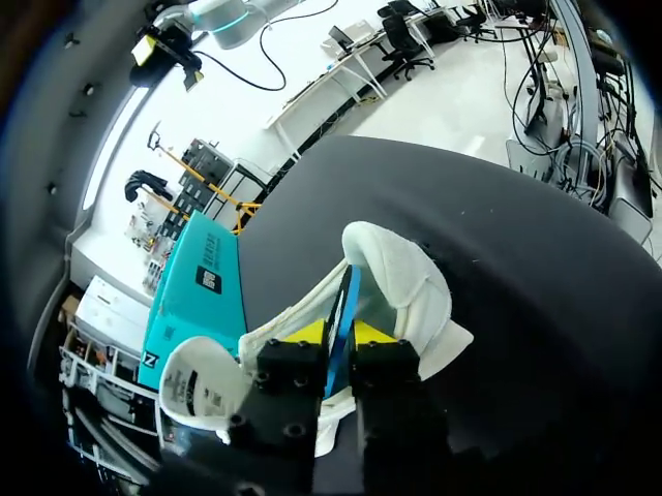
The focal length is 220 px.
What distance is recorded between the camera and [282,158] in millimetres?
2856

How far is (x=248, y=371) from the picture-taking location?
121 mm

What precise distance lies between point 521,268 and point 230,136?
9.949 feet

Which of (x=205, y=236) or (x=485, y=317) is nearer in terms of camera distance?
(x=485, y=317)

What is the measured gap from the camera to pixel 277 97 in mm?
2348

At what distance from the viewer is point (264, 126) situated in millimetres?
2378

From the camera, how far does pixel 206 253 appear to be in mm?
416

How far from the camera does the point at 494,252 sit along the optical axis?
0.151 m

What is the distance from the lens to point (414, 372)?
0.071 meters

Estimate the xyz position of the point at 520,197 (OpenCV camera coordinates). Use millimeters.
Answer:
(179, -44, 151)

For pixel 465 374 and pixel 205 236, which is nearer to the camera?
pixel 465 374

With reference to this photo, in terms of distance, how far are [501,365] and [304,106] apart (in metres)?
3.279

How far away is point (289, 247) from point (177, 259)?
8.48 inches

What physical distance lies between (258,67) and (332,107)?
1.281 meters

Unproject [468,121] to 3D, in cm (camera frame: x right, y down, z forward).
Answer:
(98.9, -91.1, 122.0)

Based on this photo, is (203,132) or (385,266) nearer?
(385,266)

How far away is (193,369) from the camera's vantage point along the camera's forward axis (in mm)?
96

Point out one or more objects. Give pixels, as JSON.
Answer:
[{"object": "blue insole", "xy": [341, 310]}]
